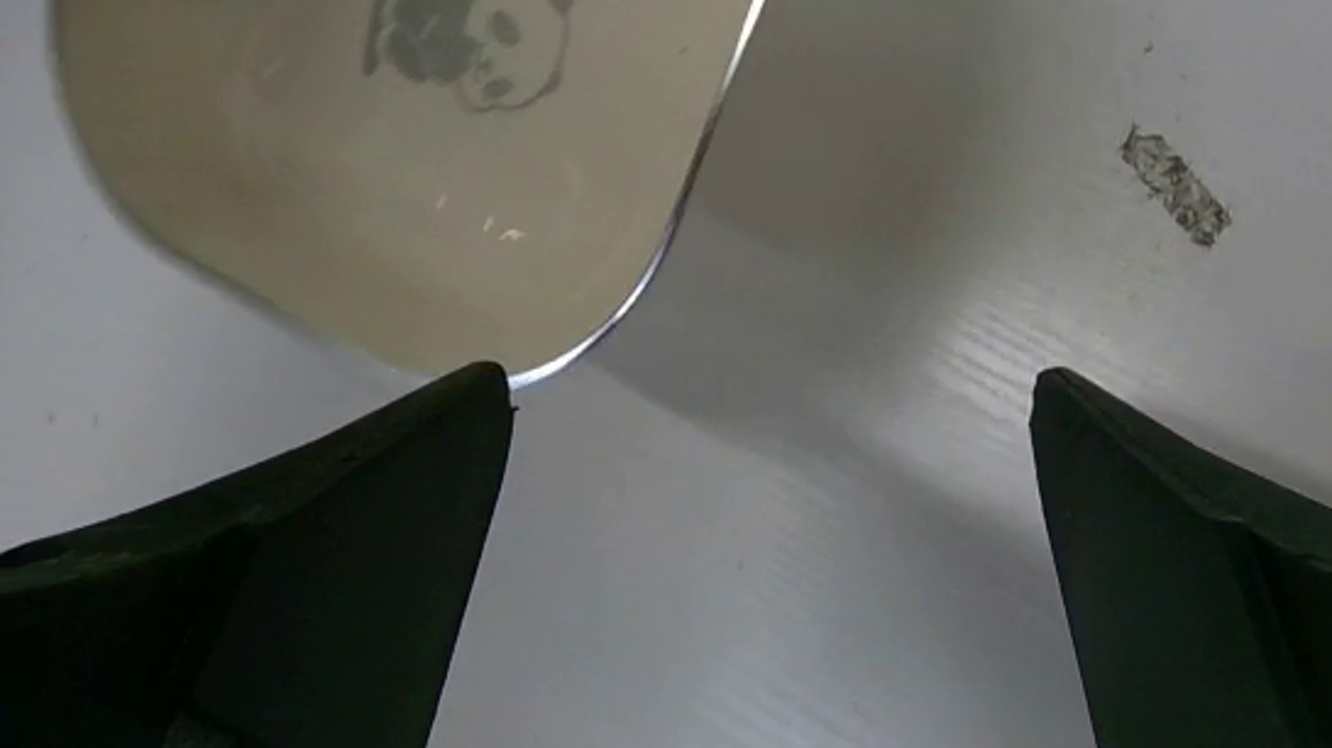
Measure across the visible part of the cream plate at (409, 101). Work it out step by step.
Actual size ~ 13.3 cm
Edge pixels: (59, 35), (746, 35)
Apparent size = 746 - 59 = 687 px
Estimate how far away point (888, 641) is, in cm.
22.1
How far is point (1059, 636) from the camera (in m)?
0.21
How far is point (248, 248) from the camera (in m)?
0.20
